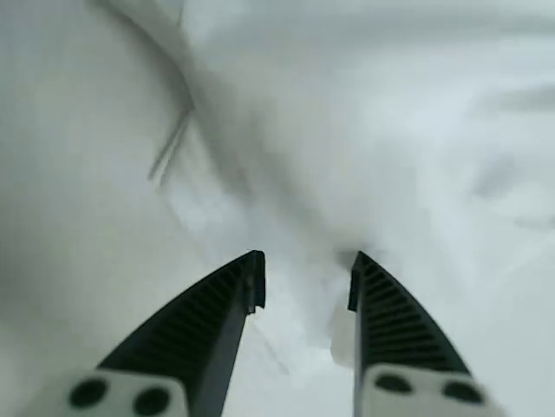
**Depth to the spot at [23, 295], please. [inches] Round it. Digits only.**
6

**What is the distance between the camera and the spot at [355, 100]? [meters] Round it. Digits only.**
0.14

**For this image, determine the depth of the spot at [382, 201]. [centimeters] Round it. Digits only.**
15

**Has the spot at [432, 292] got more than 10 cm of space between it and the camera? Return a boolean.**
true

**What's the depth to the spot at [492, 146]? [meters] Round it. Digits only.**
0.15

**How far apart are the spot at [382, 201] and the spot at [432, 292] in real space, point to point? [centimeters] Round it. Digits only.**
5

